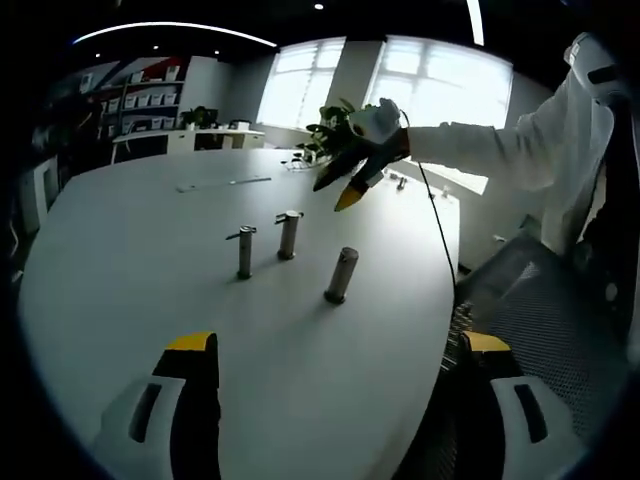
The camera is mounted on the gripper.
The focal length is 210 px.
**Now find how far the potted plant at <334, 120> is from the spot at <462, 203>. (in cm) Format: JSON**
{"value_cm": 188.1}

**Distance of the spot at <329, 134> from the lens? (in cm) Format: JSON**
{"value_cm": 80.7}

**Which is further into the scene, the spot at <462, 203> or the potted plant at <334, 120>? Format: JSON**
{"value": "spot at <462, 203>"}

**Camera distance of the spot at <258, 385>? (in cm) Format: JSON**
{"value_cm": 13.2}

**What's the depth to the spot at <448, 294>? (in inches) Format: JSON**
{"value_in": 12.2}

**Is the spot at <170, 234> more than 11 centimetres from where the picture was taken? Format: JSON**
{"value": true}

